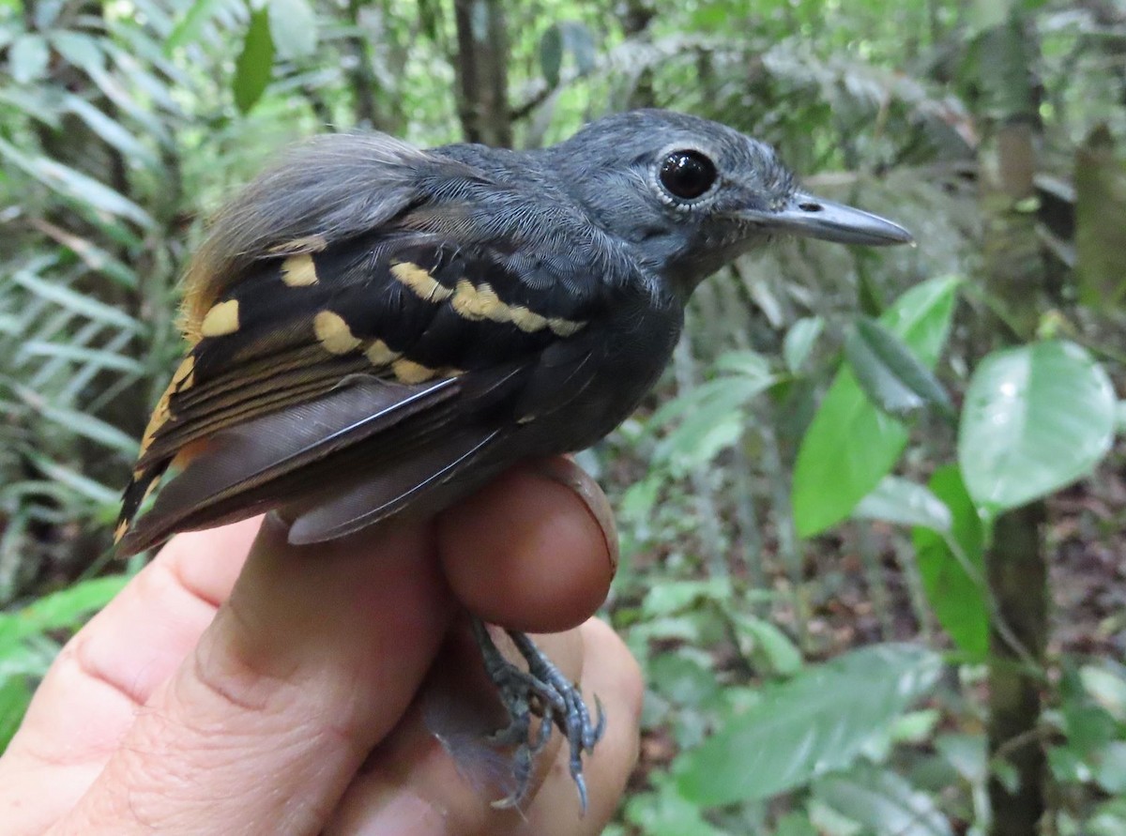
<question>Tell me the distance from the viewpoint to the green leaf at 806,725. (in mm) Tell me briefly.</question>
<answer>It's roughly 500 millimeters from the lens.</answer>
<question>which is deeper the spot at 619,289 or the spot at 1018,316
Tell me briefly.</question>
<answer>The farther one is the spot at 1018,316.</answer>
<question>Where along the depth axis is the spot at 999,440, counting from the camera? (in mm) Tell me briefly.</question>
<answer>Depth: 410 millimeters.</answer>
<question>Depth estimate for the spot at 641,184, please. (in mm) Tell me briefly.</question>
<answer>Estimated at 441 millimeters.</answer>
